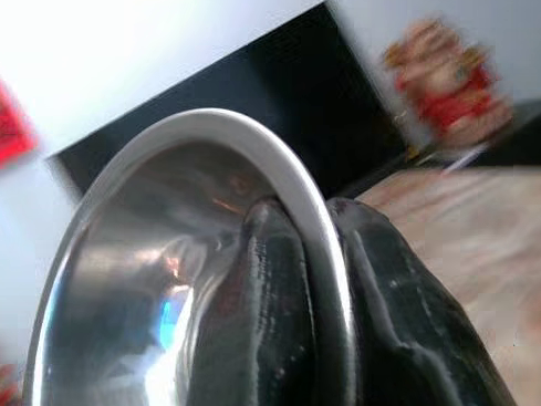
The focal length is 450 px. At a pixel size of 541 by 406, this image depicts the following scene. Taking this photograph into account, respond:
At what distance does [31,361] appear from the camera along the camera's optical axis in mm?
147

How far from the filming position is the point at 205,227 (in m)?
0.146

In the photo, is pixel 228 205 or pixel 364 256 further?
pixel 228 205

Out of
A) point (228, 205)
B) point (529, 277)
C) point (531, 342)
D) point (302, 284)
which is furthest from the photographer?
point (529, 277)

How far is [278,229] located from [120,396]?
10.2cm

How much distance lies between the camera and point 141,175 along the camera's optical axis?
13.8cm

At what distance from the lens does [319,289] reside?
2.84 inches

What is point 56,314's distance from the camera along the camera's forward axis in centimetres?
15.0

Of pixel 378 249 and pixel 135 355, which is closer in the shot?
pixel 378 249

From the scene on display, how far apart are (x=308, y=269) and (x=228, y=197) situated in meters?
0.064

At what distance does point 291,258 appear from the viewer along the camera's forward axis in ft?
0.230

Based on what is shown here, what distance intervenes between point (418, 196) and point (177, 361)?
2.466 ft

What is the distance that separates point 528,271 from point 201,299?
0.411 metres

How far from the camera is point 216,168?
0.412 feet

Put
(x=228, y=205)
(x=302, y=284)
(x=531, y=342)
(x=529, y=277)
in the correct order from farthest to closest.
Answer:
(x=529, y=277) > (x=531, y=342) > (x=228, y=205) > (x=302, y=284)

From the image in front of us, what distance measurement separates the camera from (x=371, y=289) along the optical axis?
6.6 cm

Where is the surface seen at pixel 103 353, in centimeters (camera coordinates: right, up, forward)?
(-5.5, -5.0, 14.9)

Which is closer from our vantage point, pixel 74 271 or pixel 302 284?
pixel 302 284

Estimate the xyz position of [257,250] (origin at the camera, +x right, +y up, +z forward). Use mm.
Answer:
(-2, -8, 72)

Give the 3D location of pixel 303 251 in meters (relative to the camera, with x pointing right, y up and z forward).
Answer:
(0.005, -0.008, 0.076)

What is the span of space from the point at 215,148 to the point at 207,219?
0.117 ft

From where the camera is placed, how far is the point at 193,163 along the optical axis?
12.9 centimetres

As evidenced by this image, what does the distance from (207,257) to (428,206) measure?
691 millimetres
